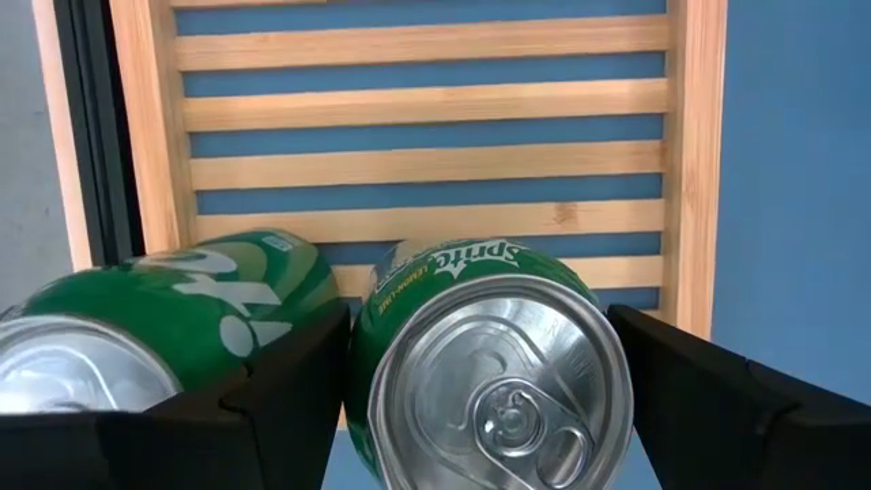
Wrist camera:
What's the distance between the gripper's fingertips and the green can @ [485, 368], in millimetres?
29 mm
